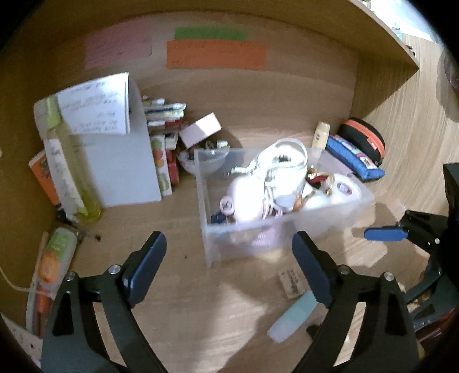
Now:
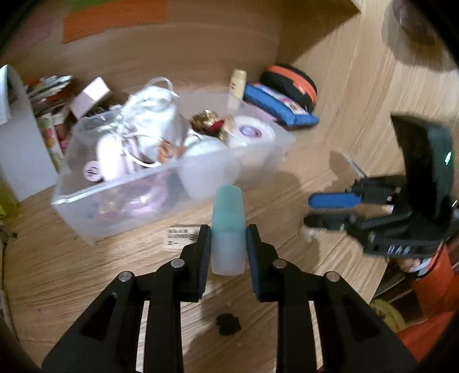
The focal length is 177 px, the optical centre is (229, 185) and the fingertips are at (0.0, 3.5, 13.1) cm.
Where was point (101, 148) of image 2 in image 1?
[238, 187]
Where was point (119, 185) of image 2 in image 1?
[261, 226]
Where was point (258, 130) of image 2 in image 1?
[349, 187]
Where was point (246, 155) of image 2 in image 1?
[341, 209]
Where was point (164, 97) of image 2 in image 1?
[303, 161]
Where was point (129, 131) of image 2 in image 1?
[266, 180]
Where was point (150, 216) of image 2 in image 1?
[262, 249]
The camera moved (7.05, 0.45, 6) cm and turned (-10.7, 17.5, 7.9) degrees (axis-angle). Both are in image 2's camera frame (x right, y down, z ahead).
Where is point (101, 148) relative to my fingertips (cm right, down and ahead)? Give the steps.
Match in image 1: (238, 187)
Lens distortion: too large to triangulate
Estimated depth ≈ 13.1 cm
Right of the camera ≈ -11.9 cm
Down from the camera ≈ -3.5 cm
From the fingertips = (right, down, depth) − fingertips = (-11.9, -3.5, 13.1) − (0.0, 3.5, 13.1) = (-11.9, -7.0, 0.0) cm
Is that point where the fingertips would close? no
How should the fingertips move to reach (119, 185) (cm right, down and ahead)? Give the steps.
Match in image 1: (261, 226)
Lens distortion: too large to triangulate
Estimated depth ≈ 11.7 cm
Right of the camera ≈ -8.5 cm
Down from the camera ≈ 0.0 cm
From the fingertips = (right, down, depth) − fingertips = (-8.5, 0.0, 11.7) − (0.0, 3.5, 13.1) = (-8.5, -3.5, -1.4) cm
Is that point where the fingertips would close? no
